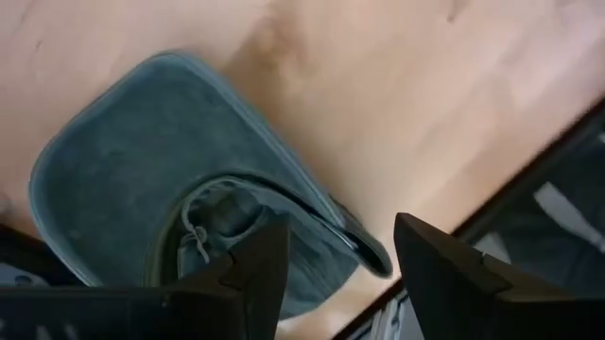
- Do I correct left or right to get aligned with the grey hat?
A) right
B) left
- B
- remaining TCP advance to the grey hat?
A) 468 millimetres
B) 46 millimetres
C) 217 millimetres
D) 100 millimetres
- D
